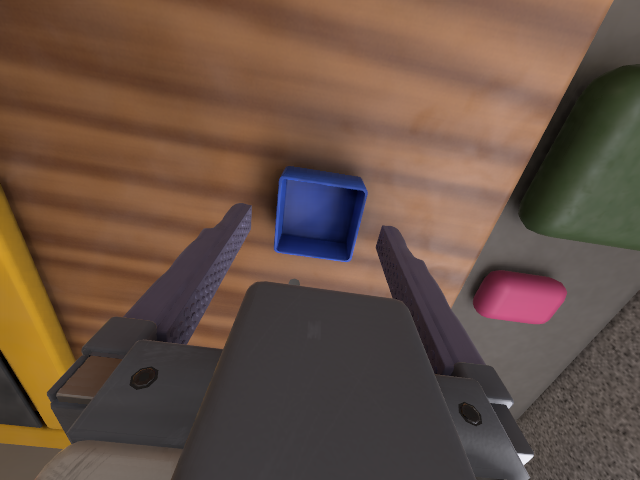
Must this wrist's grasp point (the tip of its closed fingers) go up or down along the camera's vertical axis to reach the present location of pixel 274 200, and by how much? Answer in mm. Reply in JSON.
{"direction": "up", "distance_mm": 23}

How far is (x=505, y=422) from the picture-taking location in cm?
6.7

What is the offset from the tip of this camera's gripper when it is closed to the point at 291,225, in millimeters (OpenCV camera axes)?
(-21, -4, 52)

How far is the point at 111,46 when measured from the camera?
166 millimetres

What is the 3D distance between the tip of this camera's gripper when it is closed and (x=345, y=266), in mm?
85

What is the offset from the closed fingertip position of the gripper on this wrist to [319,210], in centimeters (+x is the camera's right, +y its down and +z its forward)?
(0.2, -1.5, 4.5)

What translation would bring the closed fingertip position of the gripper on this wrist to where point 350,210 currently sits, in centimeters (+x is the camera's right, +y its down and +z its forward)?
(2.7, -1.5, 4.5)

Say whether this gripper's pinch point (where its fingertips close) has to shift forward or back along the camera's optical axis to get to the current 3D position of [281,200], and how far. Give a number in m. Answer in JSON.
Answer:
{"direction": "forward", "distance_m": 0.019}

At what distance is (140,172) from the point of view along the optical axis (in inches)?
8.03

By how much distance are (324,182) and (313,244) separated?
2.36 inches

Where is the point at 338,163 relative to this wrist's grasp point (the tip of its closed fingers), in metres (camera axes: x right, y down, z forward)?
(0.016, -0.049, 0.030)

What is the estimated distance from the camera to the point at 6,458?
54.47 inches

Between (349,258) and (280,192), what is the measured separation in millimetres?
72

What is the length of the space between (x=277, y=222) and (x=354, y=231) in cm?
5.6

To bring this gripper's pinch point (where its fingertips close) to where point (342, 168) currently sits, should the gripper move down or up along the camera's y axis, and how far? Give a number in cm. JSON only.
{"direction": "up", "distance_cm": 4.6}

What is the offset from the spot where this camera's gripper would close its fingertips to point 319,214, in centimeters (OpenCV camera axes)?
(0.2, -1.2, 4.7)

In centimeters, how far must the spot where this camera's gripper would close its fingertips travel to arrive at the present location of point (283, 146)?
6.9

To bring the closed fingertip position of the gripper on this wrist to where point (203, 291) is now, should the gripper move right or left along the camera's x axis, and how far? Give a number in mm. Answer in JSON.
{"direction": "left", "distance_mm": 40}

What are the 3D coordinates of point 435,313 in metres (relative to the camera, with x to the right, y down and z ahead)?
(0.043, 0.027, 0.098)

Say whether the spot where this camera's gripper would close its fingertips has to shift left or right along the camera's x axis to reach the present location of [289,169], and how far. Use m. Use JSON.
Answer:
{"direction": "left", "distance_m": 0.019}
